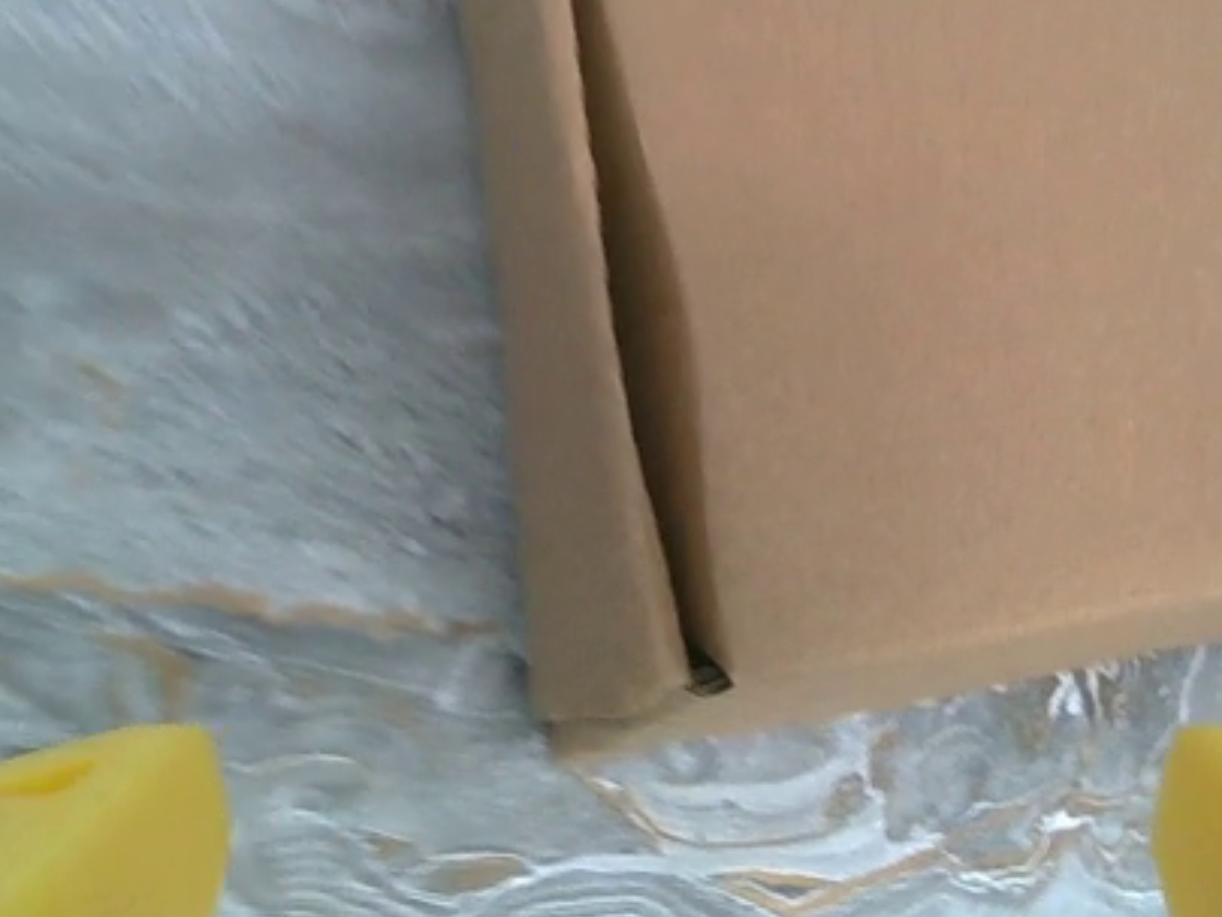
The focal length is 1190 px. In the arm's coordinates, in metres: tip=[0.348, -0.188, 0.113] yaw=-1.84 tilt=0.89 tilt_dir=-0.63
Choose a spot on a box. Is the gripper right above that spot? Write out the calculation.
Box: at (1057, 188)
Spot straight below the gripper: (430, 798)
Offset right in the picture ≈ 0.079 m
Offset up in the picture ≈ 0.089 m
Picture right, in the arm's axes = (cos(yaw), sin(yaw)) = (cos(-1.84), sin(-1.84)) = (-0.266, -0.964)
Picture up, in the arm's axes = (-sin(yaw), cos(yaw)) = (0.964, -0.266)
Move = offset right × picture right + offset up × picture up = 0.079 × (-0.266, -0.964) + 0.089 × (0.964, -0.266) = (0.065, -0.100) m
Target = tip + move = (0.348, -0.188) + (0.065, -0.100) = (0.413, -0.288) m
Length of the move = √(0.065² + (-0.100)²) = 0.119 m
Lined up (within 0.02 m)? 0.119 ≥ 0.02, so no
